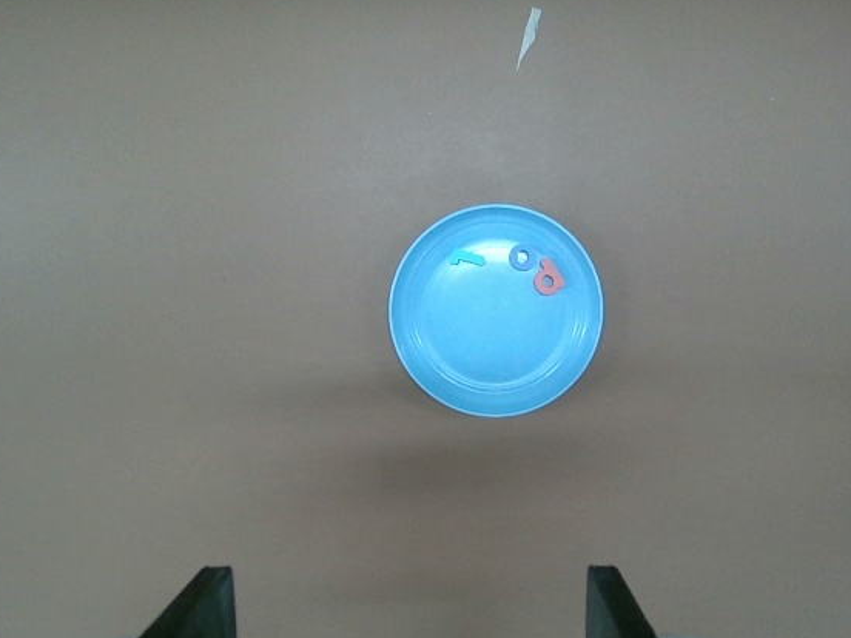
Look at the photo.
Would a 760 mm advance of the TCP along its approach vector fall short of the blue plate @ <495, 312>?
no

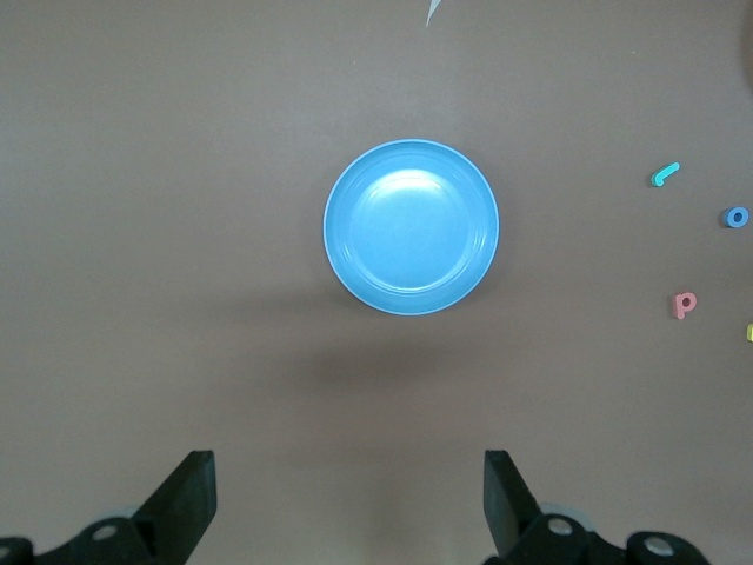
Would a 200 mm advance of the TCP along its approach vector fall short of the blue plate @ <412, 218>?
yes

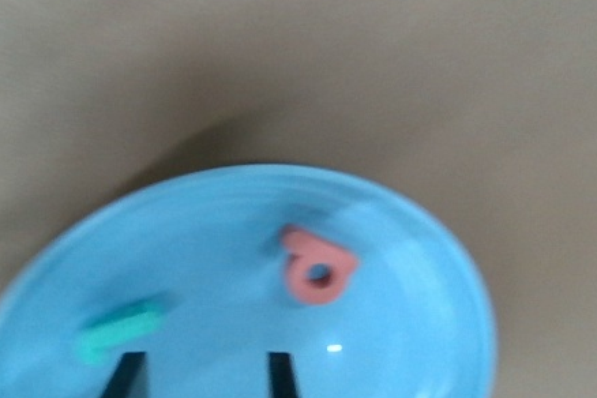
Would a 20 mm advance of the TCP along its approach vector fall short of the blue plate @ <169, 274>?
yes

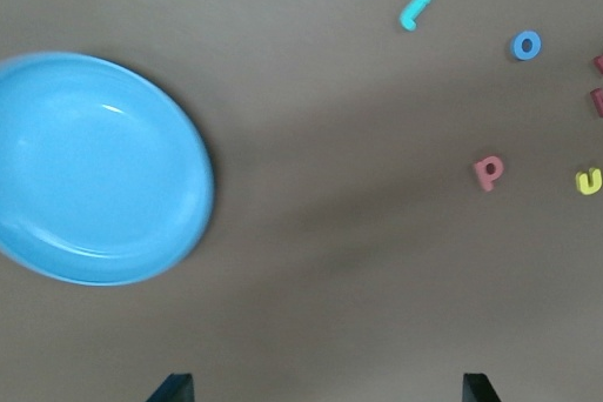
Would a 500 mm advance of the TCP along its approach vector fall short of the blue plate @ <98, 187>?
no

